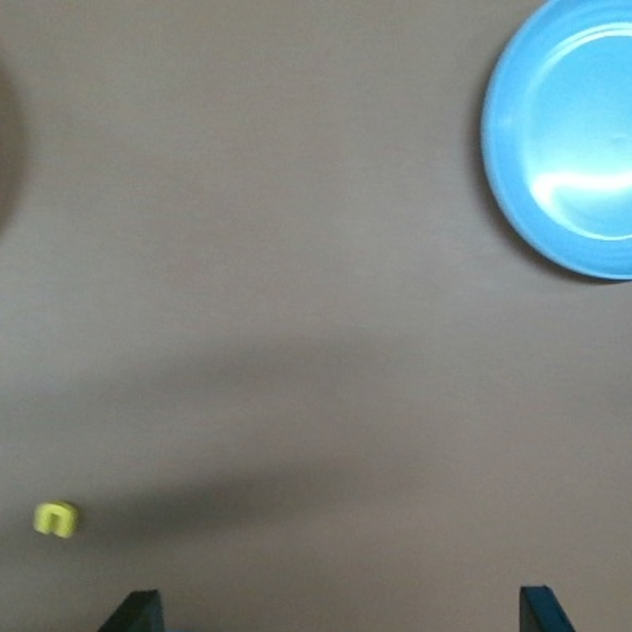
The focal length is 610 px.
<question>What is the fingertip distance to the blue plate at (631, 131)? Tell me briefly.</question>
<answer>approx 39.1cm</answer>
